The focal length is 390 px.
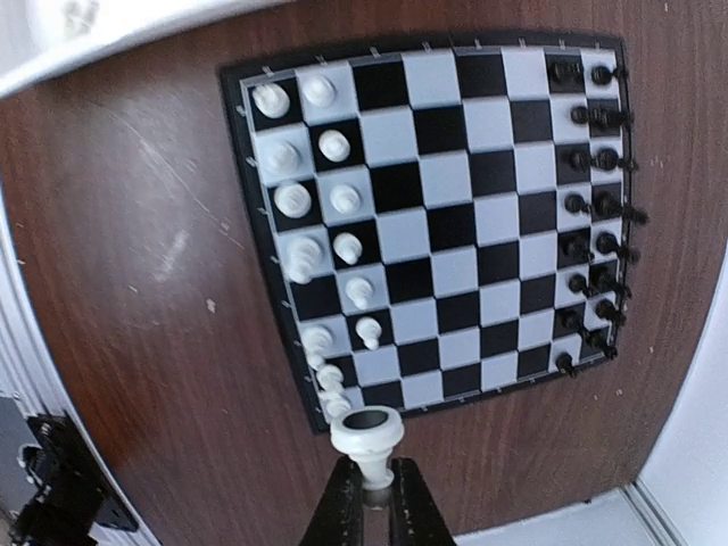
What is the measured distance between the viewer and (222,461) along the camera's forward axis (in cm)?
32.3

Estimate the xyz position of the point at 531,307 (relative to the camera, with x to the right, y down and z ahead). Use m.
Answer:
(0.122, 0.028, 0.275)

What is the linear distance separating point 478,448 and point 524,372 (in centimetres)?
10.8

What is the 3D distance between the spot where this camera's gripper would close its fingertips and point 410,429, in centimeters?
25.3

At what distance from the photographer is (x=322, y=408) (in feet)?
0.946

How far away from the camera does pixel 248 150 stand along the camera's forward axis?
0.706 feet

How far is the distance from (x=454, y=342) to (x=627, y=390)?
252 millimetres

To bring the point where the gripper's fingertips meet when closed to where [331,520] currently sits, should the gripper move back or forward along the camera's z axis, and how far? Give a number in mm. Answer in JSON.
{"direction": "back", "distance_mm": 28}

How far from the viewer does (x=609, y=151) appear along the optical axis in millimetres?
231

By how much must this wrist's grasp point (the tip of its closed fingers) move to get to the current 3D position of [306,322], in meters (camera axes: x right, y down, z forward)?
(-0.045, -0.019, 0.167)

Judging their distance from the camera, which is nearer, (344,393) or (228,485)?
(344,393)

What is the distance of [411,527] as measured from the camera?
6.2cm

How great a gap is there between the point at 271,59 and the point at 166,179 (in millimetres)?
104

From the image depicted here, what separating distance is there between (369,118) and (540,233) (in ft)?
0.464

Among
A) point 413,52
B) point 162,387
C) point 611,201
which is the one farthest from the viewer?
point 162,387

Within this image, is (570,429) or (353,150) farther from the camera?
(570,429)

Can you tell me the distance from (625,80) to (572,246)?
0.134m

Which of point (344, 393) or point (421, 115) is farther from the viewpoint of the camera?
point (344, 393)

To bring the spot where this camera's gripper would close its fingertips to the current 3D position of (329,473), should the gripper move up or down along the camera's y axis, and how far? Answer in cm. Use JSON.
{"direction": "down", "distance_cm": 14.4}

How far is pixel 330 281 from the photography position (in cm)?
25.0

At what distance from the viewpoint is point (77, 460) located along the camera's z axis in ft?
1.005

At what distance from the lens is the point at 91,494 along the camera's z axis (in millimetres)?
297

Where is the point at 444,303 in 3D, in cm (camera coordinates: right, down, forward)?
(5.2, 2.3, 26.4)

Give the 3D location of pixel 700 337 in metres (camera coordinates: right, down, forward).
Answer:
(0.402, 0.082, 0.345)

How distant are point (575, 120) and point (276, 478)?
40.1 centimetres

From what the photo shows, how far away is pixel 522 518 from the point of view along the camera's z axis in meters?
0.422

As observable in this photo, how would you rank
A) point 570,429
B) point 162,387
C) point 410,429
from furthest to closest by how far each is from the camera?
point 570,429 > point 410,429 > point 162,387
